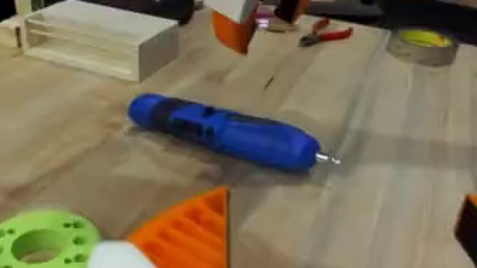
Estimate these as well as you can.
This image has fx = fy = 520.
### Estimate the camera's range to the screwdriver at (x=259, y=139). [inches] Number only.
19.6

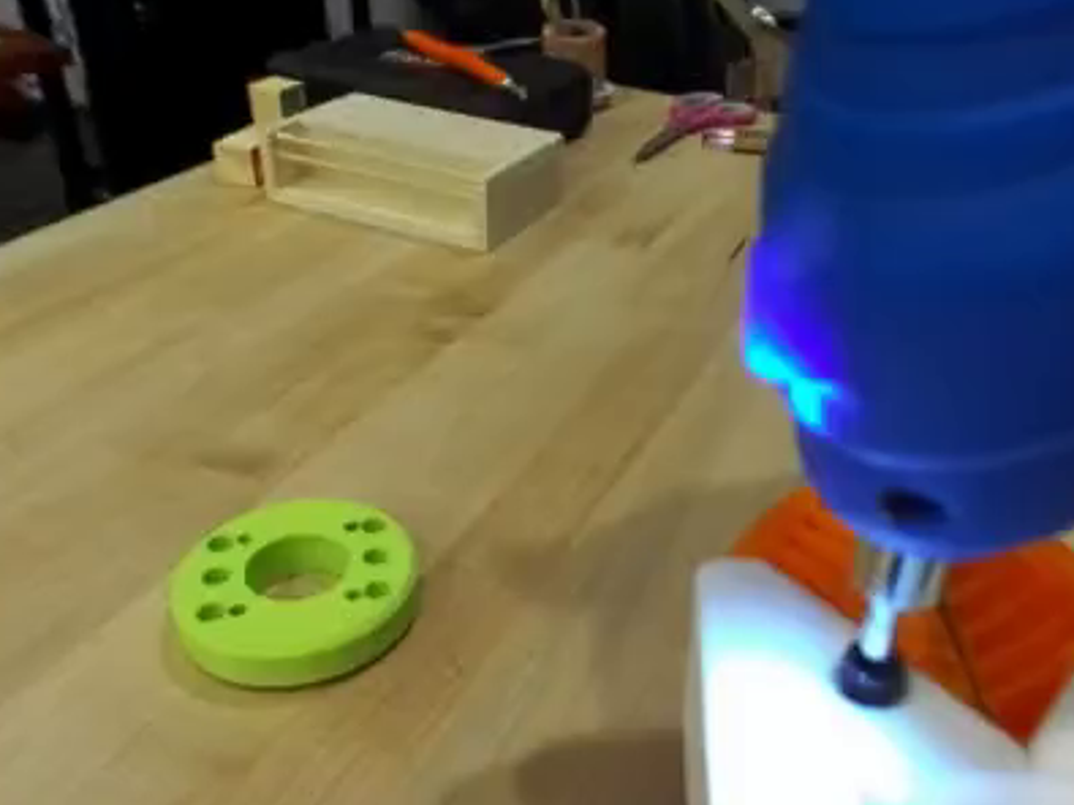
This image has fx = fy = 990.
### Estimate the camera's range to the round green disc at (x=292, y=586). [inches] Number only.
15.3

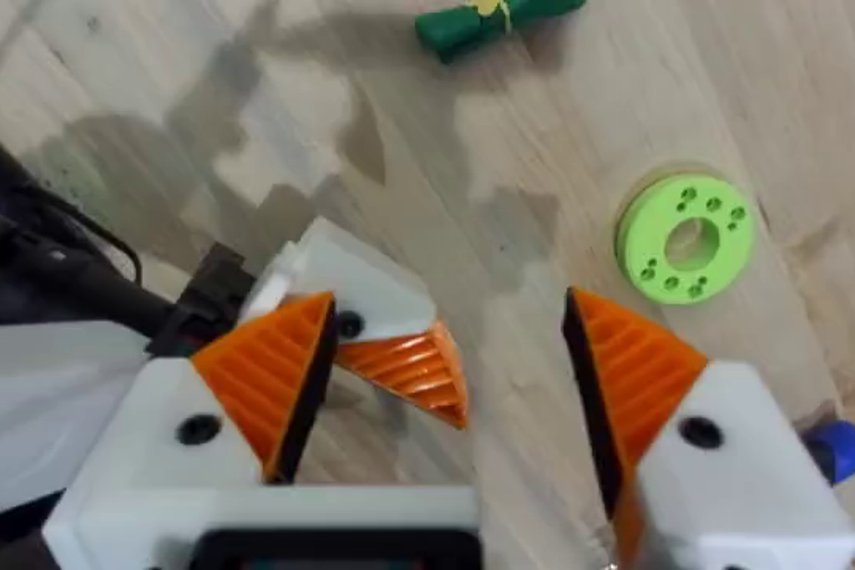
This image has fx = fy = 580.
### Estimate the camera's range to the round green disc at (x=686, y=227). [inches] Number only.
15.6

